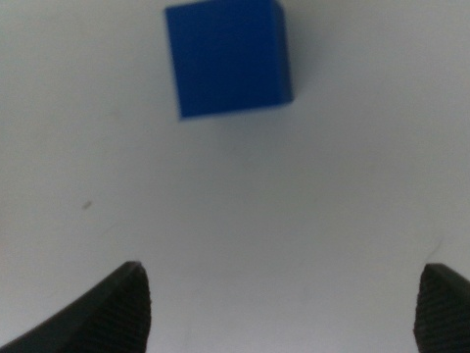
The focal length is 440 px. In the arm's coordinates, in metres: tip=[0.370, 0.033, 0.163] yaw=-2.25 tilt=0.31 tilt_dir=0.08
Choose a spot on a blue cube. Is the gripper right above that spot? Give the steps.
Blue cube: at (225, 32)
Where the gripper would land: (325, 195)
Offset right in the picture ≈ -0.043 m
Offset up in the picture ≈ 0.086 m
Picture right, in the arm's axes = (cos(yaw), sin(yaw)) = (cos(-2.25), sin(-2.25)) = (-0.628, -0.778)
Picture up, in the arm's axes = (-sin(yaw), cos(yaw)) = (0.778, -0.628)
Move = offset right * picture right + offset up * picture up = -0.043 * (-0.628, -0.778) + 0.086 * (0.778, -0.628) = (0.094, -0.021) m
Target = tip + move = (0.370, 0.033) + (0.094, -0.021) = (0.464, 0.012) m
Length of the move = sqrt(0.094^2 + (-0.021)^2) = 0.096 m
Lined up (within 0.02 m)? 0.096 >= 0.02, so no
